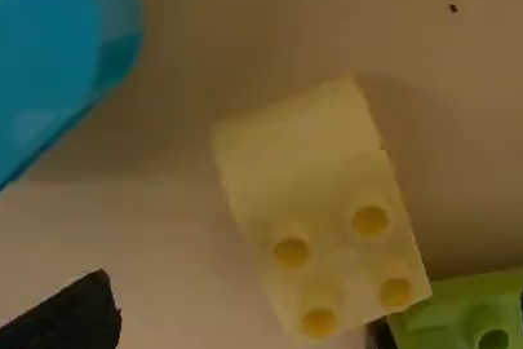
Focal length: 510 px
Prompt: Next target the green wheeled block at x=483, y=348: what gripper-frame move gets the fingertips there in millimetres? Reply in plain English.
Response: It's 36 mm right, 25 mm down and 8 mm forward.

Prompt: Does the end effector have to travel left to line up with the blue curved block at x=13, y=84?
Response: yes

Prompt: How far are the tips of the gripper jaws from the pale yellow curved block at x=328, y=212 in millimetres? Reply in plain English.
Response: About 16 mm.

